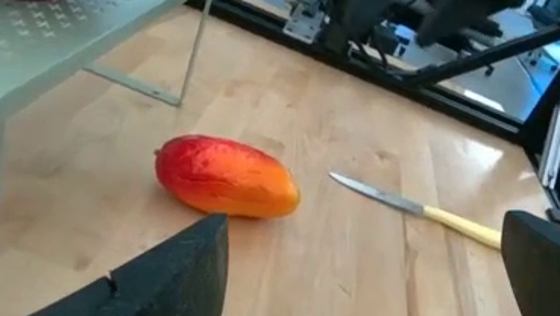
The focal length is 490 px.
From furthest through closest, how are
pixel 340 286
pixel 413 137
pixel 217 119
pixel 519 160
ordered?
pixel 519 160 > pixel 413 137 > pixel 217 119 > pixel 340 286

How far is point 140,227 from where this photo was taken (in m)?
0.375

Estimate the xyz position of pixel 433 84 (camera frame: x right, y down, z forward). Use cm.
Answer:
(25.1, -12.0, 78.0)

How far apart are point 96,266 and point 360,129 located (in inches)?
15.20

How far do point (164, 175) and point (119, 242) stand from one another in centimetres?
6.2

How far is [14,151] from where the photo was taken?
39.6cm

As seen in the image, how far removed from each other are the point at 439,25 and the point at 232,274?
0.736 ft

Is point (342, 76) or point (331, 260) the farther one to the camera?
point (342, 76)

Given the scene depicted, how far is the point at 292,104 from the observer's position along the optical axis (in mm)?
624

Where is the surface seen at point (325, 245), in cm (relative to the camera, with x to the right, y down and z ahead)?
(4.0, 7.5, 42.7)

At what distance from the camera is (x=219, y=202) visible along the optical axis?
39.2 cm

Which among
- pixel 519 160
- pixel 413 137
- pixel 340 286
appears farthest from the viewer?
pixel 519 160

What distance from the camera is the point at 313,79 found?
2.330 feet

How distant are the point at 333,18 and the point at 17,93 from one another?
2.072ft

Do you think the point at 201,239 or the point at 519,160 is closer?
the point at 201,239

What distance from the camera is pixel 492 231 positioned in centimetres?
51.7

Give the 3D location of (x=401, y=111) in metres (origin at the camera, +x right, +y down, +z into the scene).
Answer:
(0.185, -0.070, 0.730)

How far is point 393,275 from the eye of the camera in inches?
16.72

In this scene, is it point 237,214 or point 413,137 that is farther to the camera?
point 413,137

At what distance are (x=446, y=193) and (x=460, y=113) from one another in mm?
261

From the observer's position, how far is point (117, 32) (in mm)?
281

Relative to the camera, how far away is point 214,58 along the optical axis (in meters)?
0.655

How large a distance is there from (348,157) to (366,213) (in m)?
0.097
